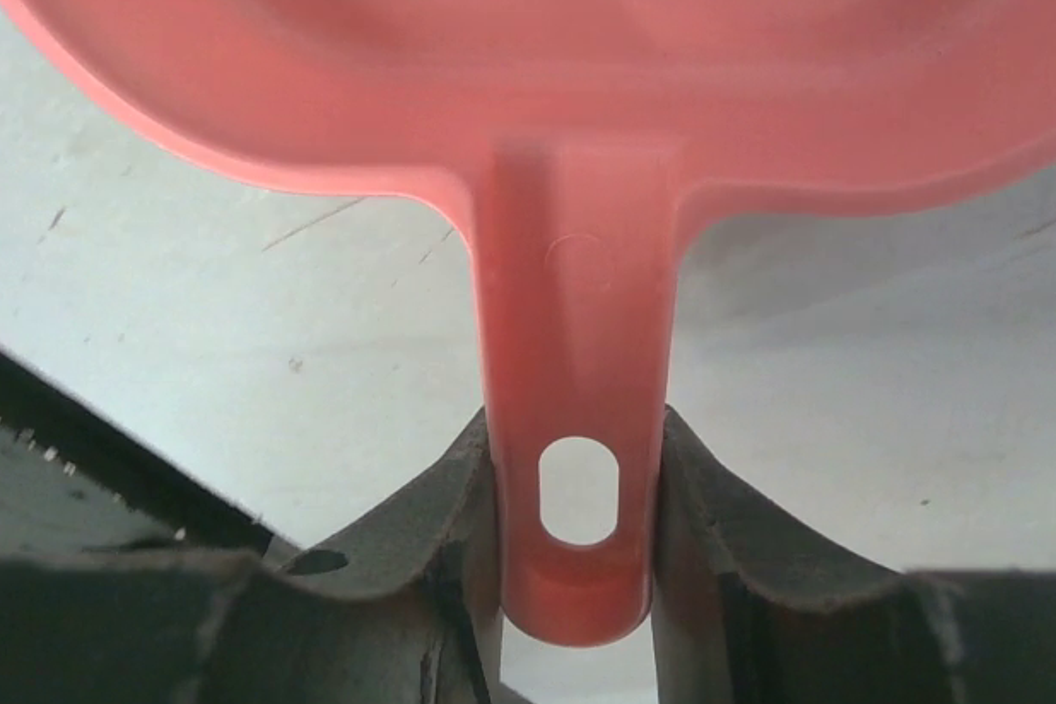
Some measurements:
From this vantage point, how far off is the dustpan handle? Roughly is fine. That's 97 millimeters.
Guess how far the salmon-pink plastic dustpan is from the lens. Roughly is fine. I'd estimate 107 millimeters.
I'd like to know the width of the dustpan handle. Roughly is fine. roughly 25 millimeters
